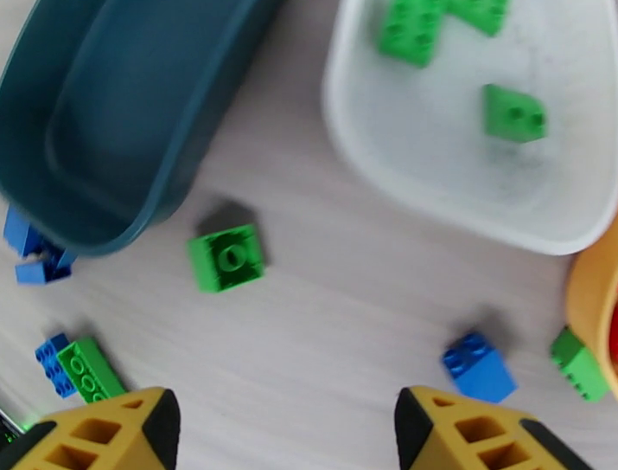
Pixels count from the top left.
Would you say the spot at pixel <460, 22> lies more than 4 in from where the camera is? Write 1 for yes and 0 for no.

1

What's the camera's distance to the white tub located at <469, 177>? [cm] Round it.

20 cm.

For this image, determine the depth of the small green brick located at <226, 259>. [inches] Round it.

8 in.

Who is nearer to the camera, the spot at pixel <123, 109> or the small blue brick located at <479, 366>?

The small blue brick located at <479, 366>.

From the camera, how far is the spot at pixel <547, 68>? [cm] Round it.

18 cm.

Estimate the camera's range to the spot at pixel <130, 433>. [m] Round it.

0.06 m.

